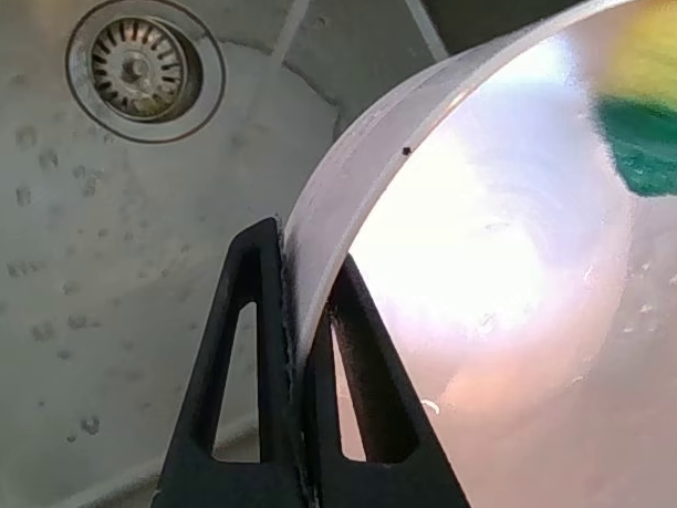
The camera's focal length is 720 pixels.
Say the depth of point column 148, row 84.
51.2 cm
How long would a straight line from point column 235, row 197 to point column 148, row 84 be?
10.4 cm
What's the z-distance of point column 235, row 197 from the camera?
52.0 cm
Estimate, in the real 3D scene, the distance from point column 258, row 187 to point column 299, row 109.
7.5 cm
Let me know the depth of point column 258, row 187.
52.9 cm
